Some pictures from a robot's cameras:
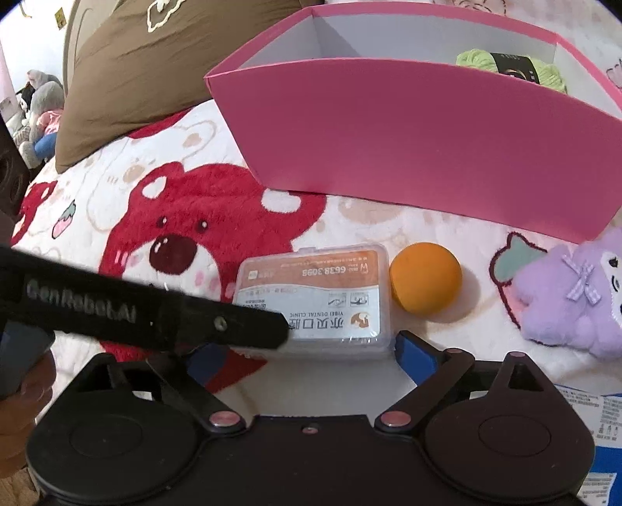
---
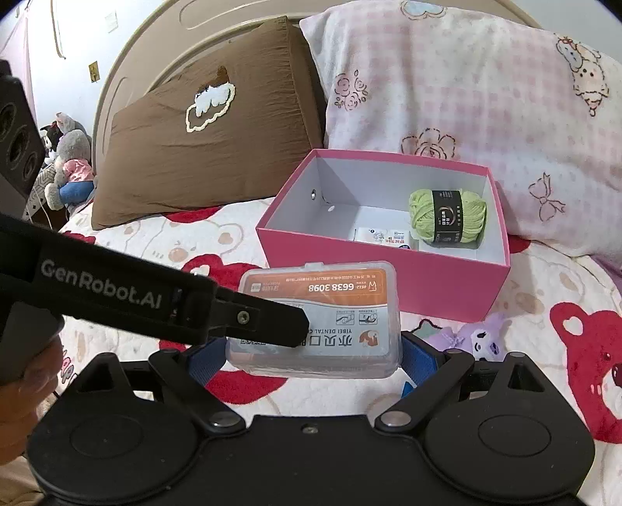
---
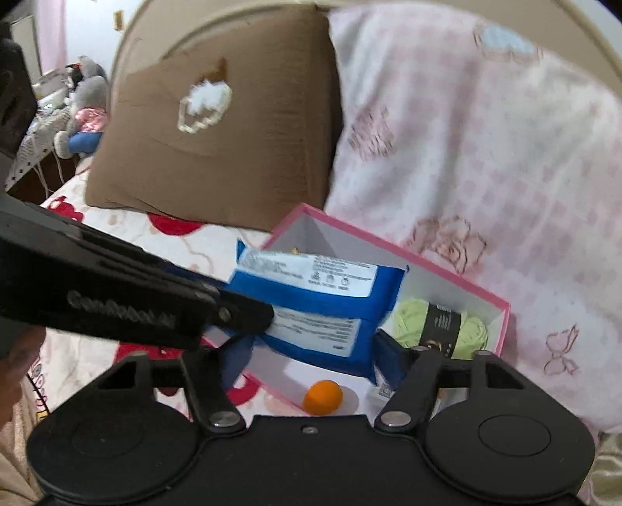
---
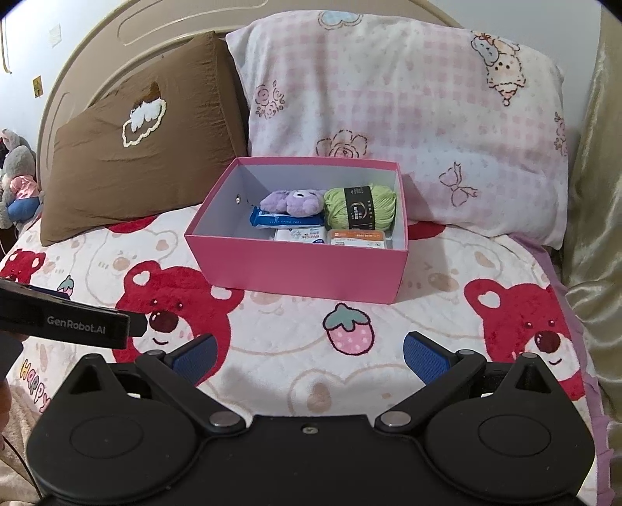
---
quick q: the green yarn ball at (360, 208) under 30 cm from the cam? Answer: no
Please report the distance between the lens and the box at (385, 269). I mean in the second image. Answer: approximately 13.1 cm
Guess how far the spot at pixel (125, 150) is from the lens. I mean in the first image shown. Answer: approximately 37.3 cm
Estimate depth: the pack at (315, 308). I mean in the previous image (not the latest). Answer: approximately 15.8 cm
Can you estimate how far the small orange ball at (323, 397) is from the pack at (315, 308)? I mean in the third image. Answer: approximately 18.5 cm
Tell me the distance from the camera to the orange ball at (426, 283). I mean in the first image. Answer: approximately 13.4 cm
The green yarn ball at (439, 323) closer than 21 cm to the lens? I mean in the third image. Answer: no
